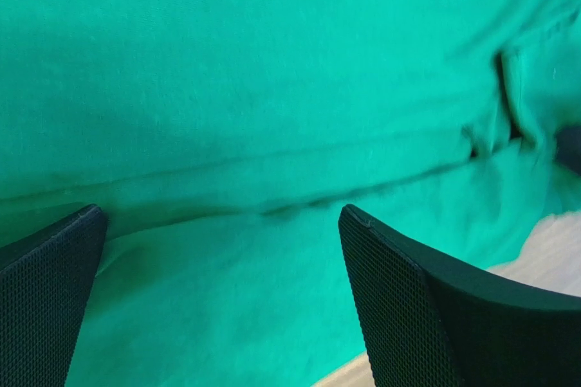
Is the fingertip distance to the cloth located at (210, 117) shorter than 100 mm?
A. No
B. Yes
B.
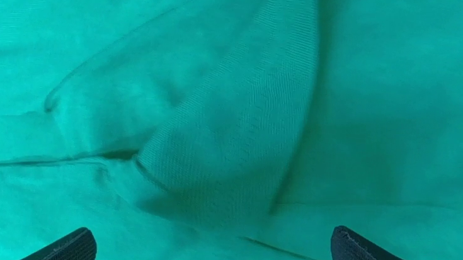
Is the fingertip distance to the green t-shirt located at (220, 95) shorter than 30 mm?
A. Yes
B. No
B.
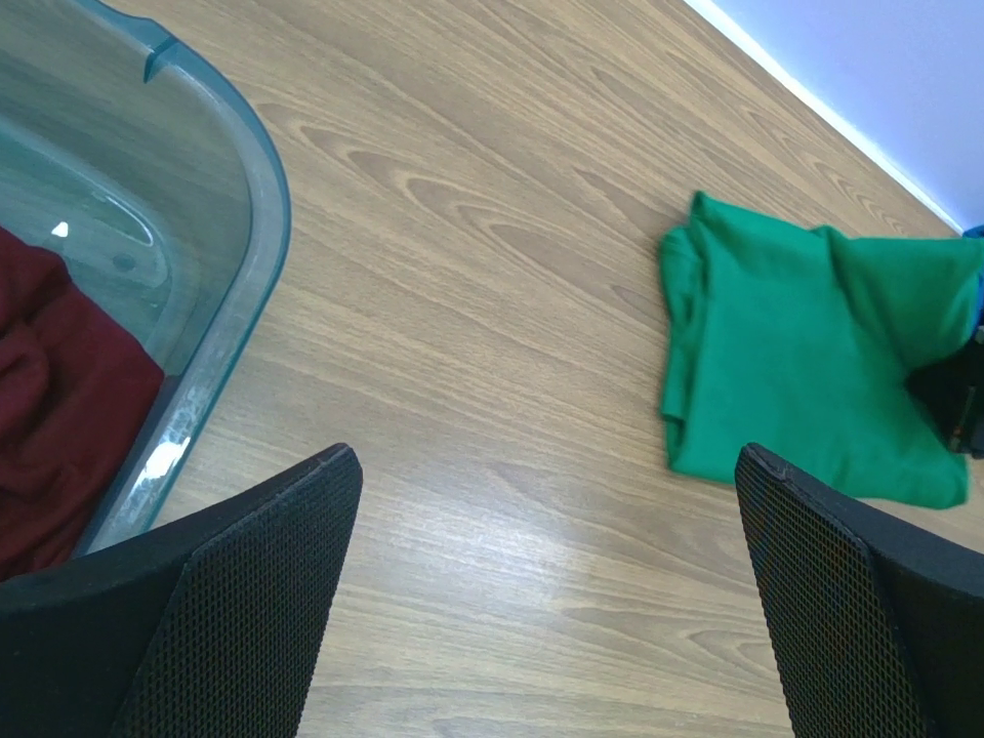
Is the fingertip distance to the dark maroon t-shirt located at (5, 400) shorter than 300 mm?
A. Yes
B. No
A.
